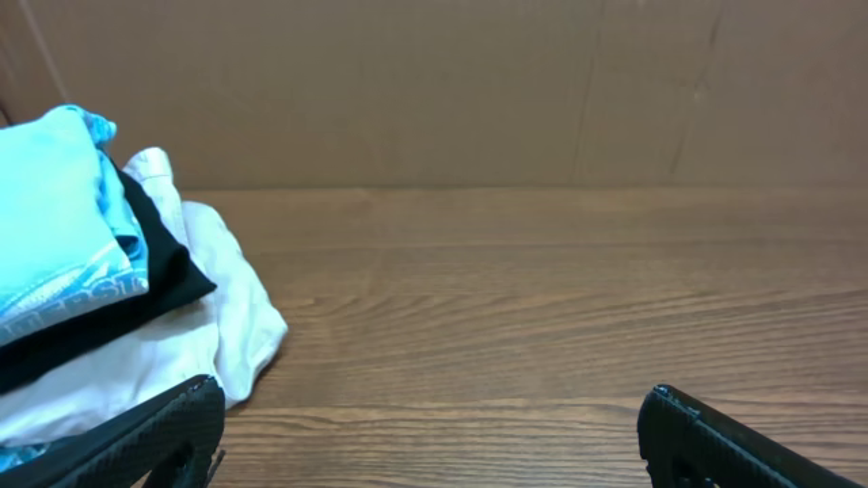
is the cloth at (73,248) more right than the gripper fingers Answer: No
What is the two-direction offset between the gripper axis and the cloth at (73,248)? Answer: Left by 18.4 centimeters, down by 2.7 centimeters
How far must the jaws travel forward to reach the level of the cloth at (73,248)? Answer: 12.7 centimeters
